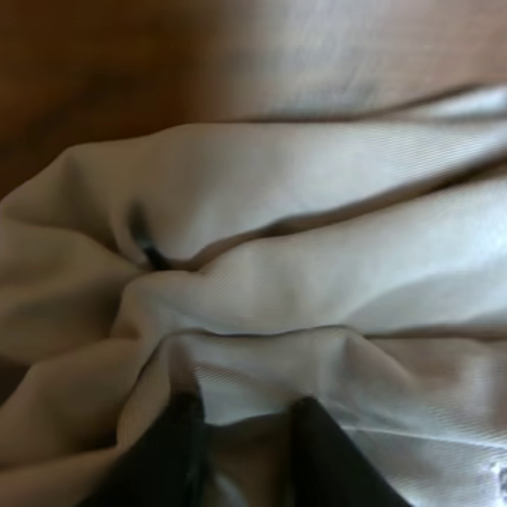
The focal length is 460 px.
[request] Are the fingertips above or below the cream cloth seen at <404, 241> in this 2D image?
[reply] Below
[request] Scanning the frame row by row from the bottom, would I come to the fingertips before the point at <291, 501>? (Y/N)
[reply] N
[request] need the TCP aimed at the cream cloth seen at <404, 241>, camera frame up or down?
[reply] Up
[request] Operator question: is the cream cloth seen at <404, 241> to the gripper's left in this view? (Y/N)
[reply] N
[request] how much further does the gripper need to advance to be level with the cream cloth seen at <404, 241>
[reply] 13 millimetres
